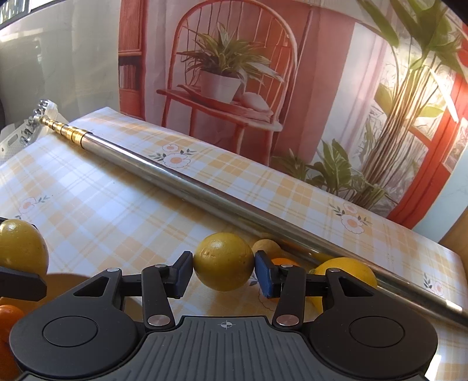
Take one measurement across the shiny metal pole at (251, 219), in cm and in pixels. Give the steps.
Actual size ~ 2.6 cm
Opposite edges: (246, 231), (257, 207)
Size in pixels = sqrt((257 - 246)**2 + (231 - 207)**2) = 26 px
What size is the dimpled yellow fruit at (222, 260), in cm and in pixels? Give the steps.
Actual size ~ 3.9 cm
Opposite edges: (200, 242), (246, 280)
Size in pixels = sqrt((246 - 200)**2 + (280 - 242)**2) = 60 px
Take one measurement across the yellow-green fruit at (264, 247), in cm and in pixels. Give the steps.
Actual size ~ 2.7 cm
Opposite edges: (253, 244), (282, 252)
Size in pixels = sqrt((282 - 253)**2 + (252 - 244)**2) = 30 px
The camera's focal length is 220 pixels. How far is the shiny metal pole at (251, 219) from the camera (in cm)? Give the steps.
Depth = focal length * actual size / size in pixels = 220 * 2.6 / 26 = 22.0 cm
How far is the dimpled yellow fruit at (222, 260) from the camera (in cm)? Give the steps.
Depth = focal length * actual size / size in pixels = 220 * 3.9 / 60 = 14.3 cm
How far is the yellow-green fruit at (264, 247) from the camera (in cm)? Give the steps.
Depth = focal length * actual size / size in pixels = 220 * 2.7 / 30 = 19.8 cm
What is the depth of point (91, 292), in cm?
6.8
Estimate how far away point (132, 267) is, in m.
0.182
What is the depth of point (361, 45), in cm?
32.2
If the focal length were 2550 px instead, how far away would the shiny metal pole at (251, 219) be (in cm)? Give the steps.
Depth = focal length * actual size / size in pixels = 2550 * 2.6 / 26 = 255.0 cm
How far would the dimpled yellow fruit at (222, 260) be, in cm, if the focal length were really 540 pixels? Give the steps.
Depth = focal length * actual size / size in pixels = 540 * 3.9 / 60 = 35.1 cm
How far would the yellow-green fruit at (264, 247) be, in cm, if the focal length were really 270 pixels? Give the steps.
Depth = focal length * actual size / size in pixels = 270 * 2.7 / 30 = 24.3 cm
